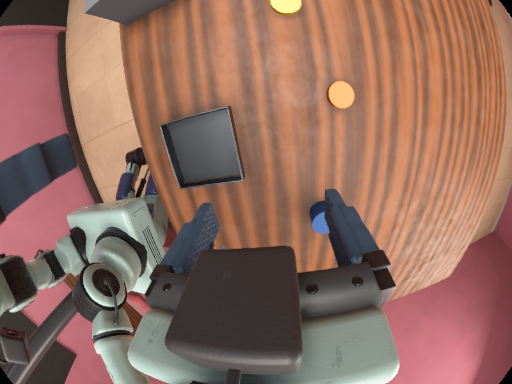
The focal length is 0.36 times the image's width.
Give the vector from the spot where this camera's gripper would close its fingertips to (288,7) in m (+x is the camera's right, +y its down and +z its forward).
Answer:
(0.039, -0.300, 0.027)

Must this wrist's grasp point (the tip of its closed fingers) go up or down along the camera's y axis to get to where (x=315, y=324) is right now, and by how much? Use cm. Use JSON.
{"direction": "down", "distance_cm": 2.6}

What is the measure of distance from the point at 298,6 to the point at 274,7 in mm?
38

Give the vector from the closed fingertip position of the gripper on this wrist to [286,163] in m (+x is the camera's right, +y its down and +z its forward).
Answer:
(0.042, -0.065, 0.163)

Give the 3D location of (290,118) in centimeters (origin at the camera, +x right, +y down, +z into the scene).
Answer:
(5.6, -11.9, 28.3)

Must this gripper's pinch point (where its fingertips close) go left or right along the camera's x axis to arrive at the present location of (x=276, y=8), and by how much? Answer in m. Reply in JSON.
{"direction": "right", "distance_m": 0.021}

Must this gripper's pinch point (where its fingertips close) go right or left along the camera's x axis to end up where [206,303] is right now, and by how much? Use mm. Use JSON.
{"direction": "left", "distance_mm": 23}

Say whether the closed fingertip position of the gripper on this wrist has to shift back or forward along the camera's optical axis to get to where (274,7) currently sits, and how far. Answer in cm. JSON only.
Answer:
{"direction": "forward", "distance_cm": 2.9}

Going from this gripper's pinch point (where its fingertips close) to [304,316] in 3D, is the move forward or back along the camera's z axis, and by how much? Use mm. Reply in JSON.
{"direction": "back", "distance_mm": 106}

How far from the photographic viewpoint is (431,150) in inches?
10.58

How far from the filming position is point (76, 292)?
0.639 feet

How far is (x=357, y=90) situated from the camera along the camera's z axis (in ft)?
0.808

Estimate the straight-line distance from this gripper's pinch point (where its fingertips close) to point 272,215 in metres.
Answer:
0.219

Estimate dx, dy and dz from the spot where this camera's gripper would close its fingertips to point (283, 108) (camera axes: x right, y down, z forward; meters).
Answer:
(0.033, -0.149, 0.119)

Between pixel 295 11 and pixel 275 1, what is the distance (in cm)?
3.6

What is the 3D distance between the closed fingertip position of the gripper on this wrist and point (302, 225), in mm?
244

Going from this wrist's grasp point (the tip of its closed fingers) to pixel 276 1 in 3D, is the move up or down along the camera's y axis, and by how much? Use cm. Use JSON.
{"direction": "up", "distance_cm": 31.1}

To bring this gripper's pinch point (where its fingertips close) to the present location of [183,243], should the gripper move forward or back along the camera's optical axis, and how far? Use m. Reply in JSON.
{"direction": "back", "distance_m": 0.047}

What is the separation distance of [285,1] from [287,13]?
24 mm

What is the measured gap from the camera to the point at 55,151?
0.073 meters
